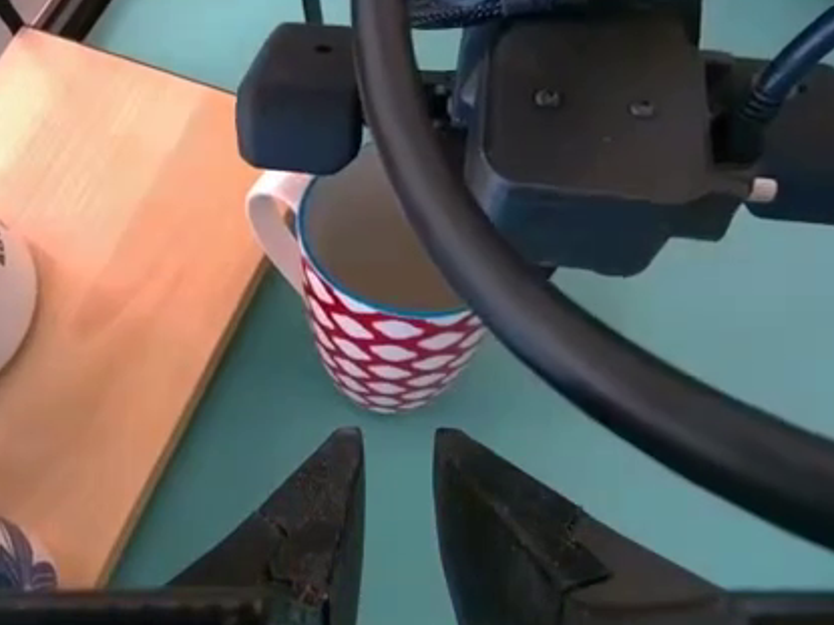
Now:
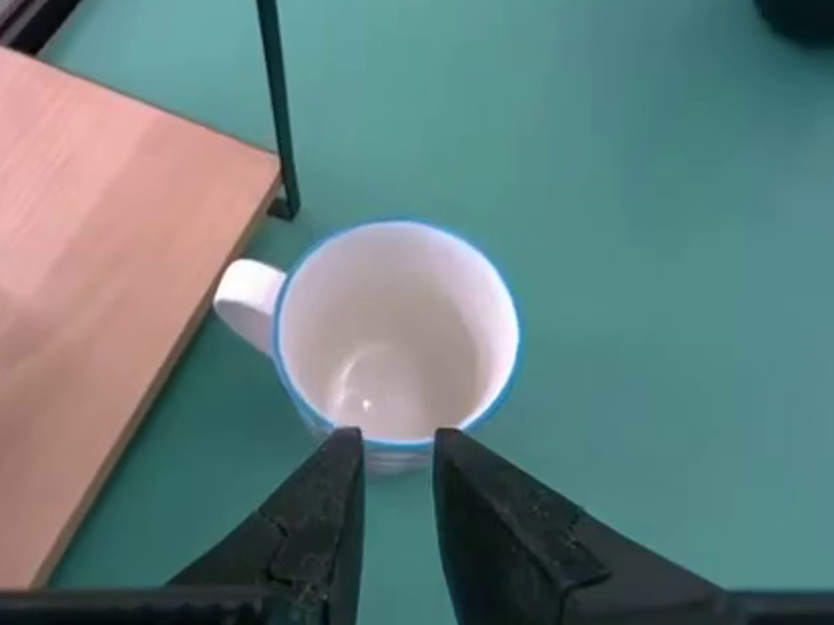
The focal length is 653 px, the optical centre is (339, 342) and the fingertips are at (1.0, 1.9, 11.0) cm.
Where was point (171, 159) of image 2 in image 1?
[222, 133]
